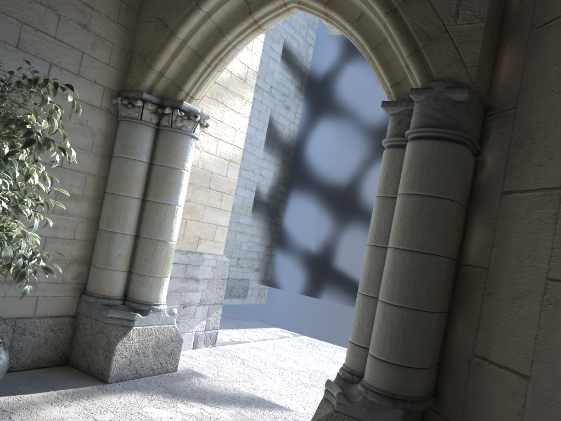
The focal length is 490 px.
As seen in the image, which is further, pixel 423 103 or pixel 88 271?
pixel 88 271

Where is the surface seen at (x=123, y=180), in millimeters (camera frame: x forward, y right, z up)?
(2986, -962, 184)

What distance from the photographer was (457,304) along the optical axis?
2129 millimetres

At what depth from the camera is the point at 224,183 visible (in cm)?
406

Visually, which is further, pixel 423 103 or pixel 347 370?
pixel 347 370

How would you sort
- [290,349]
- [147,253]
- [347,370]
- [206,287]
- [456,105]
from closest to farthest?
[456,105] → [347,370] → [147,253] → [206,287] → [290,349]

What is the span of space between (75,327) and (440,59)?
2.54 m

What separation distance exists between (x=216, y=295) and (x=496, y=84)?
9.01ft

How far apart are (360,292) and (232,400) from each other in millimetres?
1187

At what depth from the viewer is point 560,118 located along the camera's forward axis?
1781 mm

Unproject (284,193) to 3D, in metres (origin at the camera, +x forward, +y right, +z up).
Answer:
(4.60, 0.03, 0.16)

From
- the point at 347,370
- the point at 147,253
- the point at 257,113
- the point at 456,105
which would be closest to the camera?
the point at 456,105

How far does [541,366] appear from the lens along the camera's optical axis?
1612mm

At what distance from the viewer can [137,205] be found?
3030 mm

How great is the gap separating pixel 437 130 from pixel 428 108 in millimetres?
112

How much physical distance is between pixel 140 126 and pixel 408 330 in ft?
6.60

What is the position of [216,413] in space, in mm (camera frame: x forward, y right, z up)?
(2632, -356, -1116)

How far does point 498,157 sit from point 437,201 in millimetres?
359

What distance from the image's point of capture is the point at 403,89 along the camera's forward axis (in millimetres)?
2311

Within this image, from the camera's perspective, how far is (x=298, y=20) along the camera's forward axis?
821cm

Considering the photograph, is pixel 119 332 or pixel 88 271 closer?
pixel 119 332

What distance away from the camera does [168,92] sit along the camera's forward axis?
313cm

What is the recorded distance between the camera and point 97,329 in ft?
9.43
